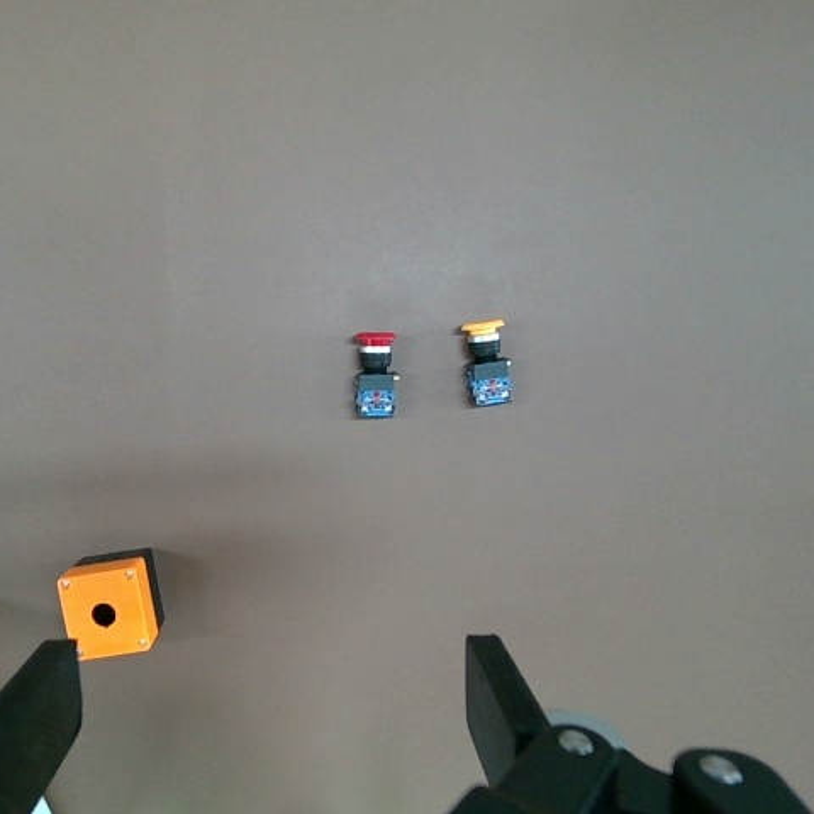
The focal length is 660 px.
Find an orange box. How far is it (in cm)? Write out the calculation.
Pixel: (111, 597)
Endpoints: (64, 613), (159, 596)
Span in the image = sqrt((159 - 64)**2 + (613 - 596)**2) = 97 px
Actual span ~ 8.4 cm
Distance = focal length * actual span / span in the image = 660 * 8.4 / 97 = 57.2 cm
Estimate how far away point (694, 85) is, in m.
0.607
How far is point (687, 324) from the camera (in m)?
0.627
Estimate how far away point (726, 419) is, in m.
0.636
